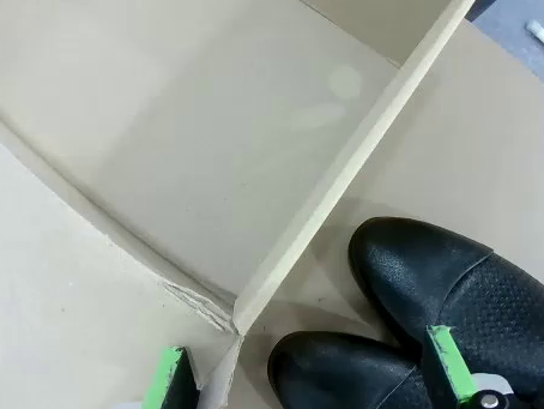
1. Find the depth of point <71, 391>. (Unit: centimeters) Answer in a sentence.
The z-distance from the camera to point <71, 391> is 21.9 centimeters.
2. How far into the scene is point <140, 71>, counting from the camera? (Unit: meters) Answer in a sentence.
Measured from the camera, point <140, 71> is 0.289 meters away.
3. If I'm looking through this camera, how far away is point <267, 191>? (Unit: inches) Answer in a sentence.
The range from the camera to point <267, 191> is 11.0 inches.
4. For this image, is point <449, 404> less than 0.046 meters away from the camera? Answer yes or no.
No.
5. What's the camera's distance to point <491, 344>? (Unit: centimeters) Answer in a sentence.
The estimated depth of point <491, 344> from the camera is 21.0 centimeters.
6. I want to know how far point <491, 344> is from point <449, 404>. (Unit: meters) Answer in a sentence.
In the real scene, point <491, 344> and point <449, 404> are separated by 0.133 meters, point to point.
